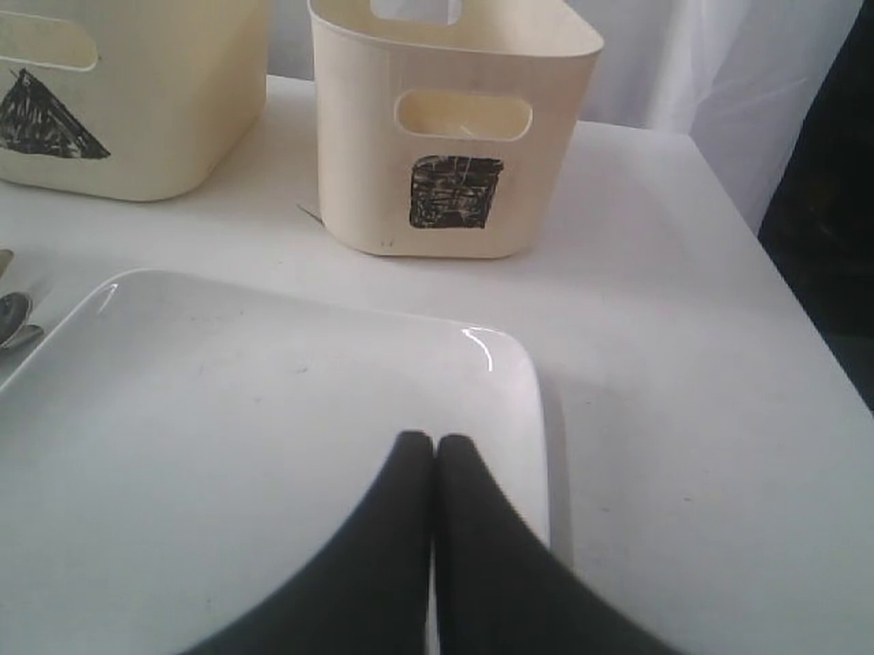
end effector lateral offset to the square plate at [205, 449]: Left: 0.100m.
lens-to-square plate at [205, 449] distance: 0.300m.
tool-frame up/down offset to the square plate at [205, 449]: Down: 0.097m.
